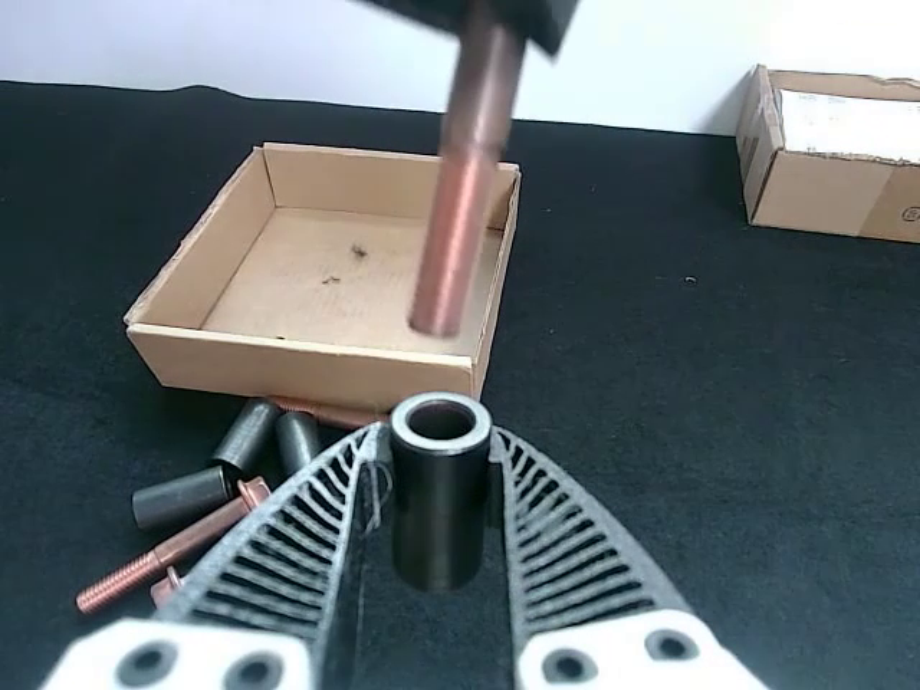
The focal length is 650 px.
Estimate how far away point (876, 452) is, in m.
0.29
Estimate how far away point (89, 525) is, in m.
0.28
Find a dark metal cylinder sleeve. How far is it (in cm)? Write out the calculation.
Position in the image: (437, 505)
Opposite edges: (440, 393), (440, 591)
Span in pixels = 591 - 393 = 198 px
Real span: about 4.0 cm
Depth = focal length * real span / span in pixels = 650 * 4.0 / 198 = 13.1 cm
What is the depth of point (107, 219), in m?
0.45
